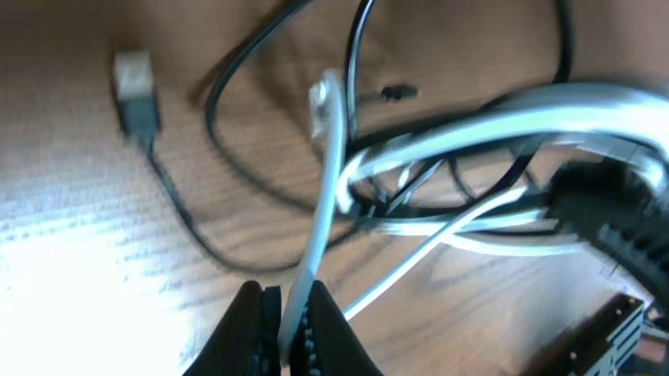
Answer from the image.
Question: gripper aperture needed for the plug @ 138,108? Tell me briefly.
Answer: The plug @ 138,108 has a width of 0.014 m.

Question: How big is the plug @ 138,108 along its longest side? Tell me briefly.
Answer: Taking its longest dimension, the plug @ 138,108 measures about 0.036 m.

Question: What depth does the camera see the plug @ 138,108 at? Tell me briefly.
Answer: The depth of the plug @ 138,108 is 0.156 m.

